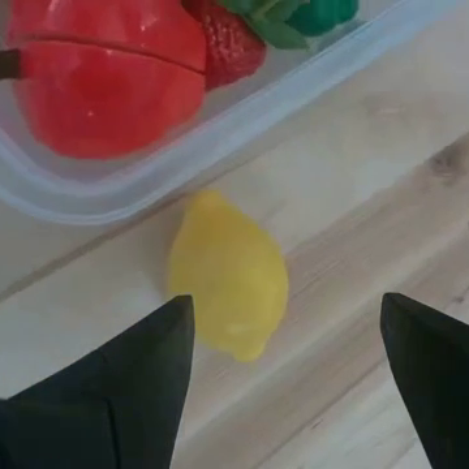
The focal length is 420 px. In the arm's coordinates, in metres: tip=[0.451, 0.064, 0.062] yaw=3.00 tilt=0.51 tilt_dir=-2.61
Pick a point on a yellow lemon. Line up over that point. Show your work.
Yellow lemon: at (228, 271)
Spot straight below the gripper: (241, 289)
Error right in the picture ≈ -0.004 m
Error up in the picture ≈ 0.006 m
Picture right, in the arm's axes = (cos(yaw), sin(yaw)) = (cos(3.00), sin(3.00)) = (-0.990, 0.141)
Picture up, in the arm's axes = (-sin(yaw), cos(yaw)) = (-0.141, -0.990)
Move = error right * picture right + error up * picture up = -0.004 * (-0.990, 0.141) + 0.006 * (-0.141, -0.990) = (0.003, -0.007) m
Target = tip + move = (0.451, 0.064) + (0.003, -0.007) = (0.454, 0.057) m
Length of the move = sqrt(0.003^2 + (-0.007)^2) = 0.008 m
Lined up to begin with (within 0.02 m)? 0.008 < 0.02, so yes
